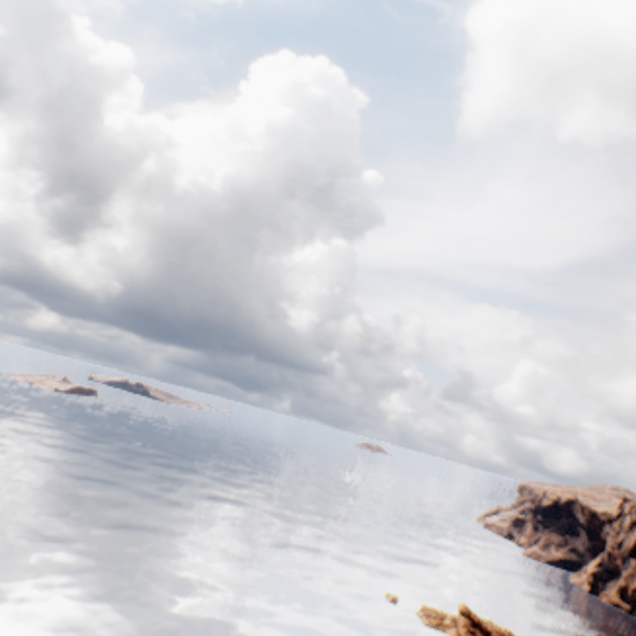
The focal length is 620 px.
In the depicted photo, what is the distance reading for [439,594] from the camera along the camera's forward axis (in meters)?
75.7

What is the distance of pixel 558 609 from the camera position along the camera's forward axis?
8450 centimetres

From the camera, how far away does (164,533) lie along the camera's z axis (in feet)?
226

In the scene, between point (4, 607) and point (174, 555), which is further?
point (174, 555)

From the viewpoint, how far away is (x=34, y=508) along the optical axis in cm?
6464

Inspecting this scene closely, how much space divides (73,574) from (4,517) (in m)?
13.5

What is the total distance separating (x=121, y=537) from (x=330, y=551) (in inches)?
1146

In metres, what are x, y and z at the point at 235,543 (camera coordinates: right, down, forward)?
(-9.64, 25.13, 72.71)

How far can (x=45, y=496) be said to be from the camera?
70.2m

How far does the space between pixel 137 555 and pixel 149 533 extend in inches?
308

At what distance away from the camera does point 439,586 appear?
79515mm

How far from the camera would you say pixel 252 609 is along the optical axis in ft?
176

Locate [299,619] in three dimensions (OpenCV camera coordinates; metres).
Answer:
(-1.78, 24.91, 54.66)

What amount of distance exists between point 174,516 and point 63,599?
3263 cm

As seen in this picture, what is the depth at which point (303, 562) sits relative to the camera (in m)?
72.6

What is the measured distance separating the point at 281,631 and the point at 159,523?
26029 mm

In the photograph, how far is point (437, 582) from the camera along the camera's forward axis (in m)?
81.2

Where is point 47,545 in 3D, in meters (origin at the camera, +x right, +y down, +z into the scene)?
(-23.49, 19.42, 54.97)

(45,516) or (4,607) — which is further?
(45,516)

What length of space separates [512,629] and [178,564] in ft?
117
